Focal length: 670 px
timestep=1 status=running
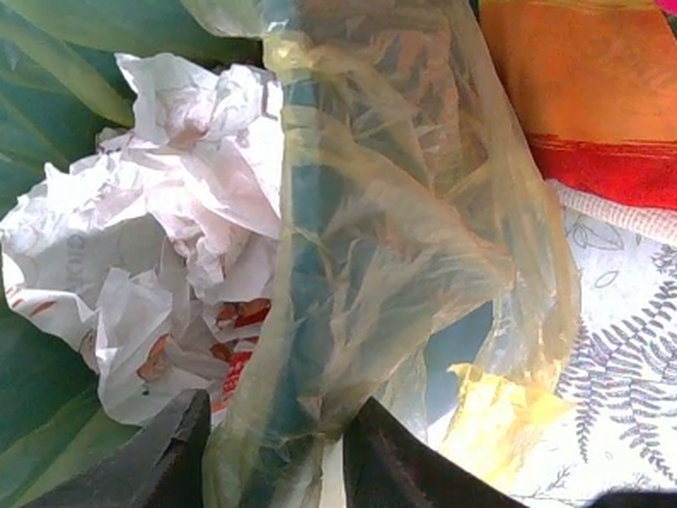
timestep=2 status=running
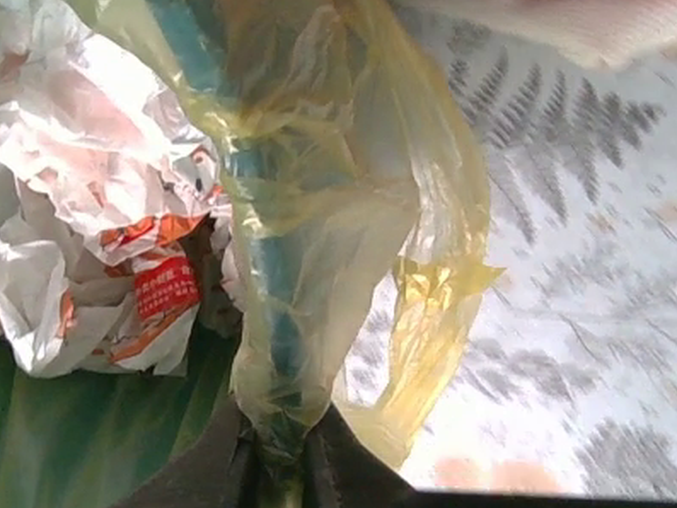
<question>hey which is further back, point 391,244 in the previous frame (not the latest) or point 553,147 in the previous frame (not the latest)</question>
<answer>point 553,147 in the previous frame (not the latest)</answer>
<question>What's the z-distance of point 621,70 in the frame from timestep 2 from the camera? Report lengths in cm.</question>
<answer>35.8</answer>
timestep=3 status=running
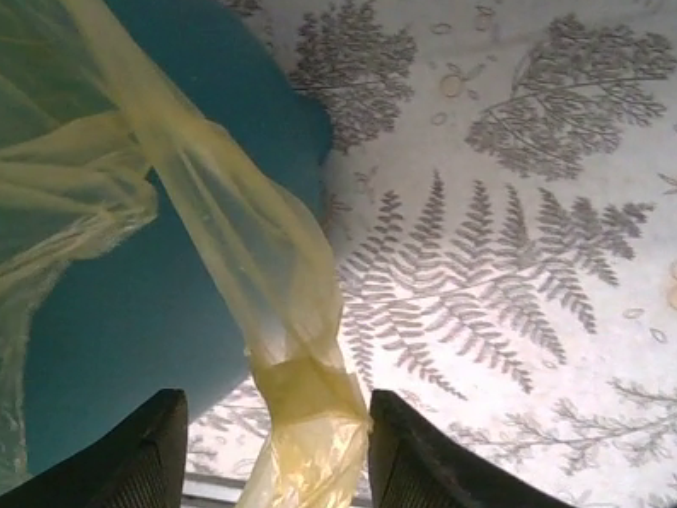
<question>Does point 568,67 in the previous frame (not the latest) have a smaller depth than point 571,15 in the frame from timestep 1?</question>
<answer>no</answer>
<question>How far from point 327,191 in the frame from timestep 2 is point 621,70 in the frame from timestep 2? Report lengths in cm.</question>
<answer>29.4</answer>
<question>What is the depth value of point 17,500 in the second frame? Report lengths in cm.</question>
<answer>22.1</answer>
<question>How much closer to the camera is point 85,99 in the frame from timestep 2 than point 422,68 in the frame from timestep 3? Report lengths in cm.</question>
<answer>6.4</answer>
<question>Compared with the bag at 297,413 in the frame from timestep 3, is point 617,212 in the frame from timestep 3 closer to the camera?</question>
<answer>no</answer>
